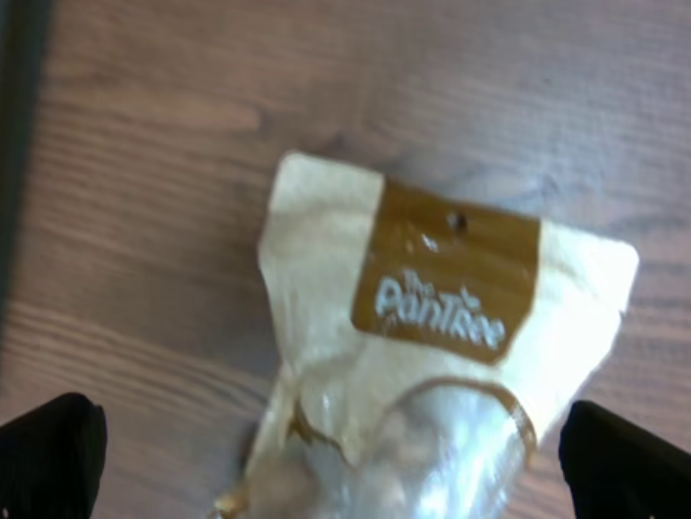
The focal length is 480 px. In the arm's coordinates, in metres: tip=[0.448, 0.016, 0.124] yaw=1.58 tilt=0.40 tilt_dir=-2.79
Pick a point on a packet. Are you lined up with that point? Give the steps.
Packet: pixel (449, 302)
Going straight down, the gripper lands at: (356, 323)
Gap right in the image ≈ 0.035 m
Gap up in the image ≈ 0.008 m
Image right, in the arm's axes = (cos(yaw), sin(yaw)) = (cos(1.58), sin(1.58)) = (-0.009, 1.000)
Image up, in the arm's axes = (-sin(yaw), cos(yaw)) = (-1.000, -0.009)
Move = gap right × image right + gap up × image up = 0.035 × (-0.009, 1.000) + 0.008 × (-1.000, -0.009) = (-0.008, 0.035) m
New position = tip + move = (0.448, 0.016) + (-0.008, 0.035) = (0.440, 0.051) m
Distance to move = √((-0.008)² + 0.035²) = 0.036 m
Lined up (within 0.02 m)? 0.036 ≥ 0.02, so no
